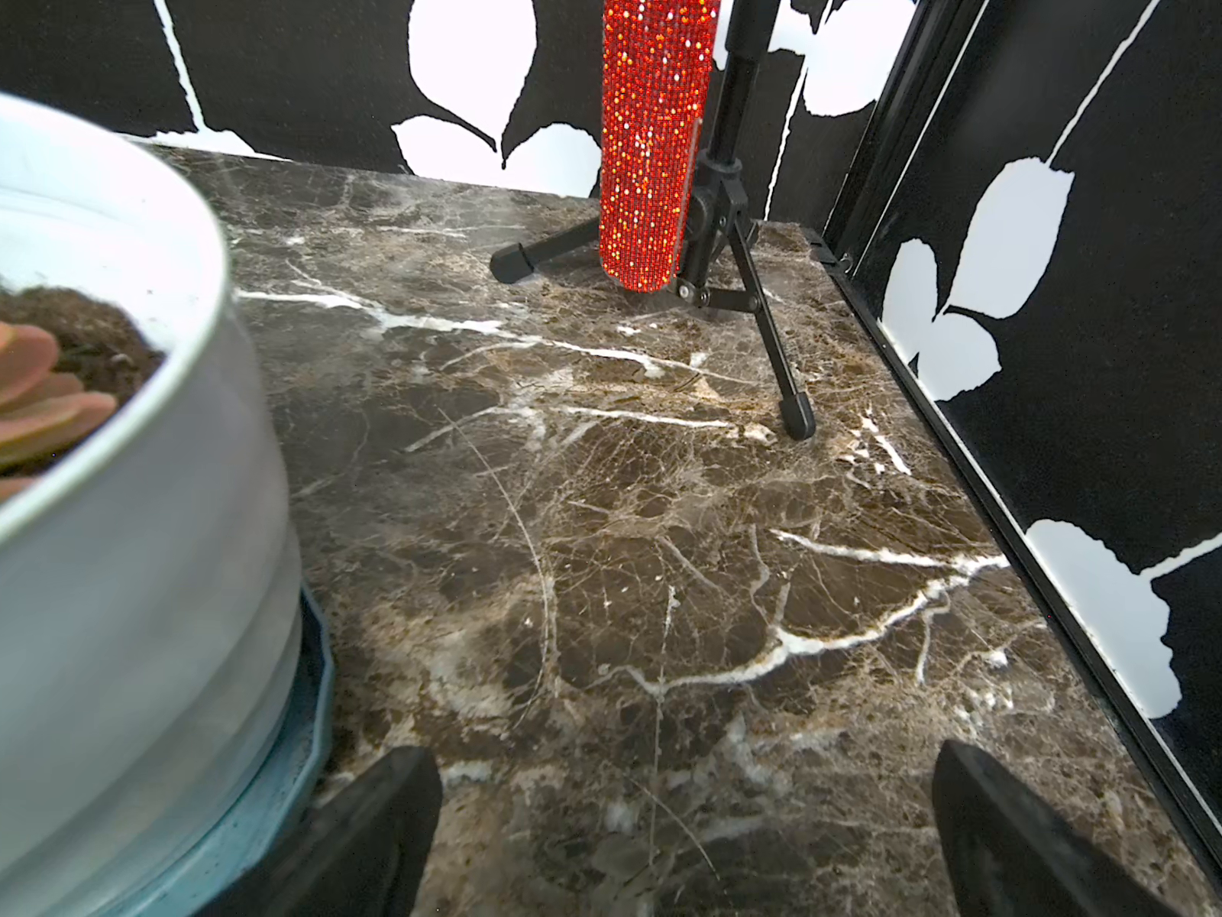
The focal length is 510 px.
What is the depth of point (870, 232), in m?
0.456
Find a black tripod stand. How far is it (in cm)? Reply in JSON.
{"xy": [719, 224], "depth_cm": 25.6}
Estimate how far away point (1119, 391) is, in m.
0.274
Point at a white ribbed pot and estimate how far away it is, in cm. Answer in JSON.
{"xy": [128, 578], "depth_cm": 6.4}
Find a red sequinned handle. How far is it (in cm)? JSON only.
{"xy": [657, 33], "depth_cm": 16.4}
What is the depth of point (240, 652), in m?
0.095
